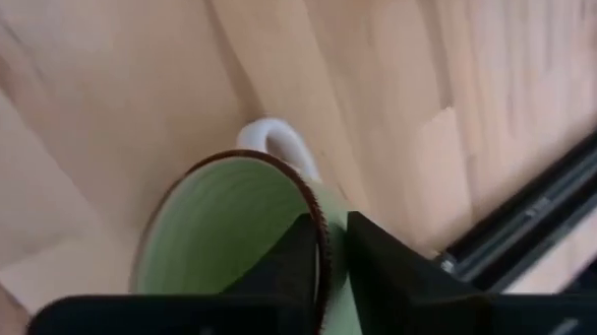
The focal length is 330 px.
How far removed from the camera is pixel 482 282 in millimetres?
282

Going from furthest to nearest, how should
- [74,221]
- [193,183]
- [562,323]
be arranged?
[74,221]
[193,183]
[562,323]

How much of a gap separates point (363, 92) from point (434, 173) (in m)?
0.092

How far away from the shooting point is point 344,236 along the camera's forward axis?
99mm

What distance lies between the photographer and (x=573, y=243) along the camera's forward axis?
0.364 meters

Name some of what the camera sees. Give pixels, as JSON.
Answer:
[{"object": "pale green mug", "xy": [223, 228]}]

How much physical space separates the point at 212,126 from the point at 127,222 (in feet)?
0.207

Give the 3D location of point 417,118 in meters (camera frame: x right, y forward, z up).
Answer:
(0.083, 0.227, 0.034)

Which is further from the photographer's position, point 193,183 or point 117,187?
point 117,187

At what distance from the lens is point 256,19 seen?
16.6cm

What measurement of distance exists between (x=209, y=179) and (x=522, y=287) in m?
0.359

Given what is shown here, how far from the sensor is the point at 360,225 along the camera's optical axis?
0.093 m

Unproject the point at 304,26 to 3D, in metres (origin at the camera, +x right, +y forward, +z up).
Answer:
(0.003, 0.177, 0.076)

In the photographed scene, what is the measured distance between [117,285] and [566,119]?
392 mm

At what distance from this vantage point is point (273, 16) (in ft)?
0.553

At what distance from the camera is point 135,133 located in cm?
15.4

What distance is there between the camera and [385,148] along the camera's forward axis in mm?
221

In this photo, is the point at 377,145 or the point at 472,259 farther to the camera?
the point at 472,259
